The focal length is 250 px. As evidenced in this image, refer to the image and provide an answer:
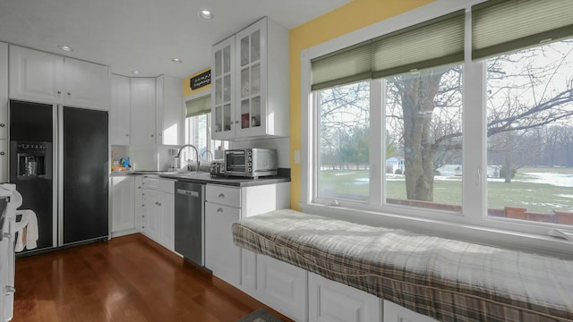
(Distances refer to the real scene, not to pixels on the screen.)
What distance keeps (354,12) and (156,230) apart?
333cm

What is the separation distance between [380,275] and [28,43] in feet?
14.0

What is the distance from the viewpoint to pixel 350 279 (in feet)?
4.34

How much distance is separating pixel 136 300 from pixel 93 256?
1424mm

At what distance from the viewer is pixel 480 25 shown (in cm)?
157

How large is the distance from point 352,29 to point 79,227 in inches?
158

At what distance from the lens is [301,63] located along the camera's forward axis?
98.3 inches

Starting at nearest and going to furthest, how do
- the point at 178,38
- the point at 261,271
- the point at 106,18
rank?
the point at 261,271
the point at 106,18
the point at 178,38

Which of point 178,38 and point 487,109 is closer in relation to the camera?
point 487,109

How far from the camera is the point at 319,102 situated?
247cm

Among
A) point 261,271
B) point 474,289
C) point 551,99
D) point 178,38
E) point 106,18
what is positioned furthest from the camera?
point 178,38

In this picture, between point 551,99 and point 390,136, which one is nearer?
point 551,99

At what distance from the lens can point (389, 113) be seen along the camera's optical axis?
2.02 metres

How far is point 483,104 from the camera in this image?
62.8 inches

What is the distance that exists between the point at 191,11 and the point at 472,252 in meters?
2.75

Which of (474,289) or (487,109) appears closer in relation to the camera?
(474,289)

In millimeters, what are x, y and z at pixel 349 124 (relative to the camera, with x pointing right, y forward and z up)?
(571, 2266, 328)

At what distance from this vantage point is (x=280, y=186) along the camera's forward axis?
2518mm

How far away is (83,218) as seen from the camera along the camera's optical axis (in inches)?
131

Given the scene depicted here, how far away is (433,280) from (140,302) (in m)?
2.13

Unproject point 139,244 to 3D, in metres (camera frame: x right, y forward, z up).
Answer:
(-2.00, 3.40, -1.13)

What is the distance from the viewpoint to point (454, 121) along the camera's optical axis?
1.74m

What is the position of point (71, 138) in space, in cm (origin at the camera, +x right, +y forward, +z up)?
(-275, 321, 29)
